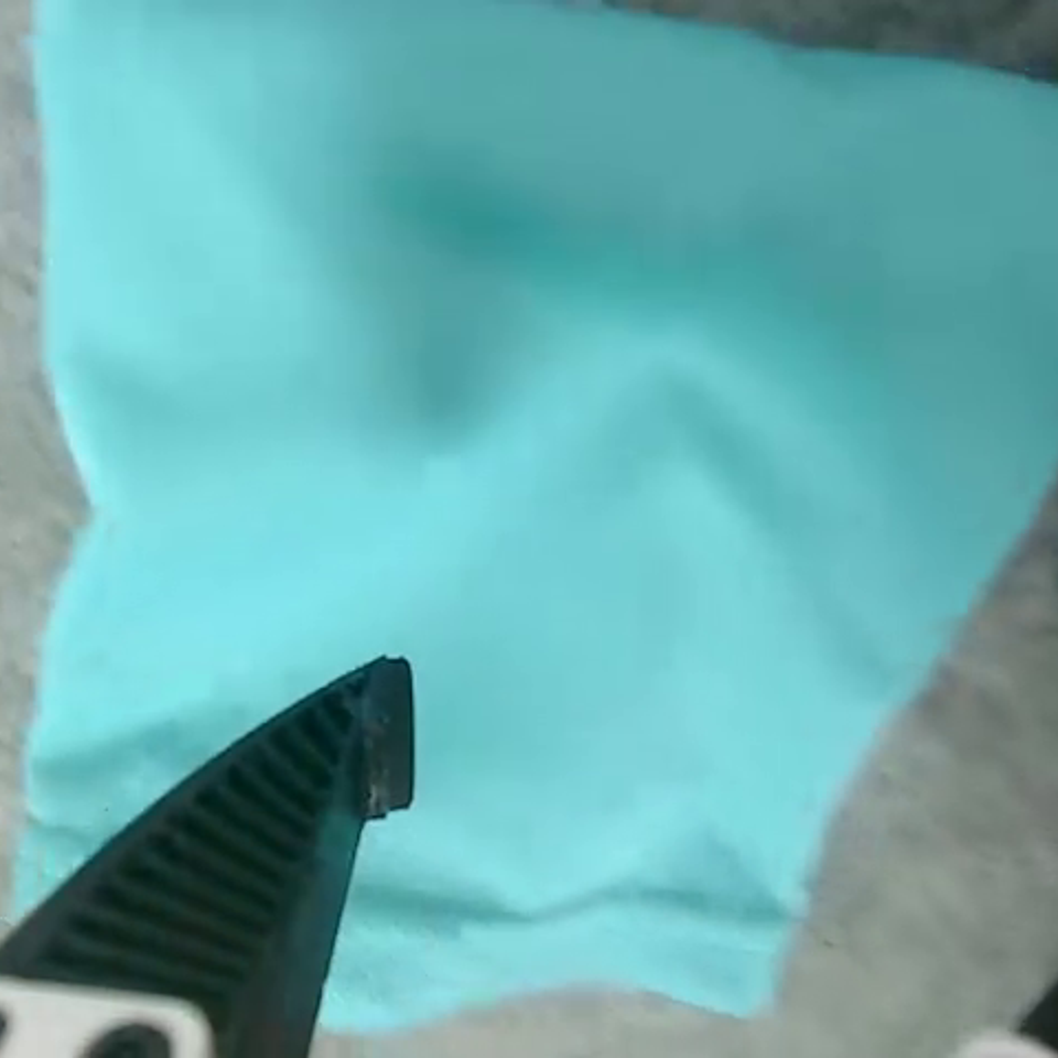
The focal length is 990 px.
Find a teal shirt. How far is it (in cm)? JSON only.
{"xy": [527, 439], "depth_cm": 17.2}
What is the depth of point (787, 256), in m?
0.159
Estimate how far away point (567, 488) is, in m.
0.174
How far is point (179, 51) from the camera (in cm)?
15.7
